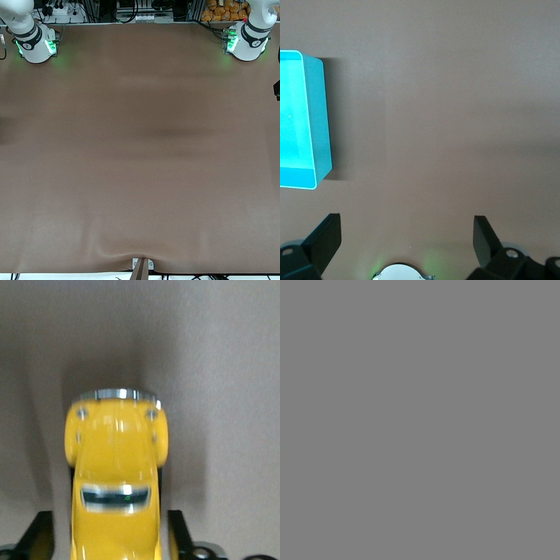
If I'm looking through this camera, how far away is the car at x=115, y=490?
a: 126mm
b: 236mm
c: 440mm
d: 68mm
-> a
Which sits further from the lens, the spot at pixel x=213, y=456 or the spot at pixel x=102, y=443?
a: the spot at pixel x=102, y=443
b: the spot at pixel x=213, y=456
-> b
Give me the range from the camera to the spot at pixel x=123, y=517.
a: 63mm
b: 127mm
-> b
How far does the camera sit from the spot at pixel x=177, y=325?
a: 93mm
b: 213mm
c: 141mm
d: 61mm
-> c
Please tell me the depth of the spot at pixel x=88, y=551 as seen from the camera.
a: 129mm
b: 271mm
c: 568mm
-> a
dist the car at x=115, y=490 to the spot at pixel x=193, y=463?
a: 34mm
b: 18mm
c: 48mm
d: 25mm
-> c
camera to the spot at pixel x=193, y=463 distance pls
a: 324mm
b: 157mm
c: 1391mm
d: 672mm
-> b
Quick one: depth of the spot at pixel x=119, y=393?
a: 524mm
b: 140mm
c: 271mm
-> b
